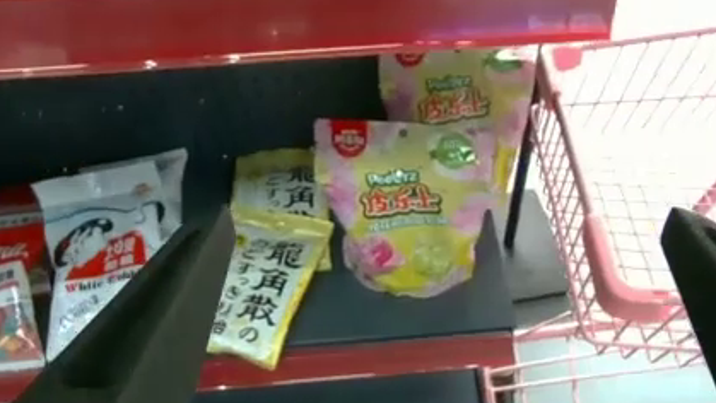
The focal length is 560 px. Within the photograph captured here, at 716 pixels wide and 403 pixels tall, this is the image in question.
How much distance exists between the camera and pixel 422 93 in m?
0.640

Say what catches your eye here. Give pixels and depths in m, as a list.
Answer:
- cart (609, 279): 0.391 m

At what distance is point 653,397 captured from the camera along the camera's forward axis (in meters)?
0.958

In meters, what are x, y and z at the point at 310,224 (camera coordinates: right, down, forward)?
(-0.056, 0.030, 0.687)

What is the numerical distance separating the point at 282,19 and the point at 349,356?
412 millimetres

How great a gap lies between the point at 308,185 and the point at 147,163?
0.195 metres

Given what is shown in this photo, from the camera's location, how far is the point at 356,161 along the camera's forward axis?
552 mm

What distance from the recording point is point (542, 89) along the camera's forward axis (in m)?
0.564

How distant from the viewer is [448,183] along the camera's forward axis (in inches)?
21.02

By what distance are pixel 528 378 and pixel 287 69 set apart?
710 millimetres

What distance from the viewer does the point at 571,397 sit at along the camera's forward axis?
968 mm

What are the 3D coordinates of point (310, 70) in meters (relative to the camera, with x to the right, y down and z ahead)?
(-0.055, -0.154, 0.696)

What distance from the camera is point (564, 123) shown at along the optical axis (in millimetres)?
504

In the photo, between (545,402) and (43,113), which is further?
(545,402)

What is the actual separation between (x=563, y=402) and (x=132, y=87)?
0.851 m

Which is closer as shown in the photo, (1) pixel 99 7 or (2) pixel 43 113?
(1) pixel 99 7

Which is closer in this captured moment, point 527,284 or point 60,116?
point 60,116

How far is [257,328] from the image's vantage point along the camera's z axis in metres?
0.598
